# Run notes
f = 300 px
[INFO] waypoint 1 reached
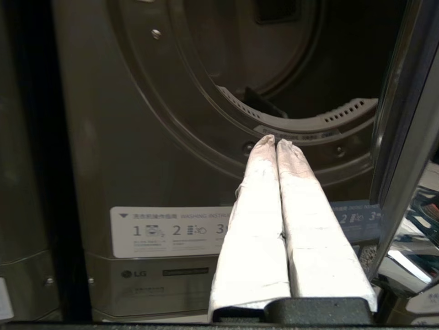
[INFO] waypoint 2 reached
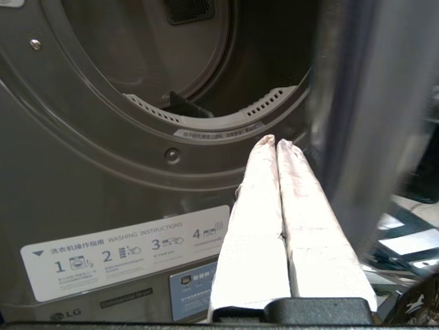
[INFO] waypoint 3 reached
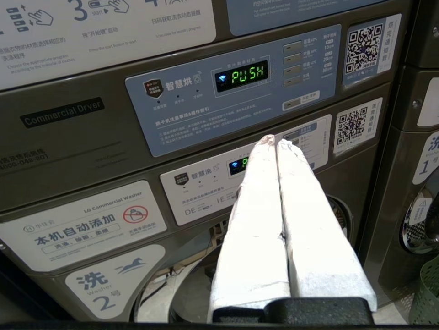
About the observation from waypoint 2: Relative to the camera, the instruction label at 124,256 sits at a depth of 45.6 cm.
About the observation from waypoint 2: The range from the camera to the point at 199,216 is 48.1 cm.
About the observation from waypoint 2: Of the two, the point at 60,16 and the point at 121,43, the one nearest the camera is the point at 60,16.
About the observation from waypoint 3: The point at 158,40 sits 31.3 cm from the camera.
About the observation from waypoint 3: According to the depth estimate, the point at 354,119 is 50.3 cm from the camera.
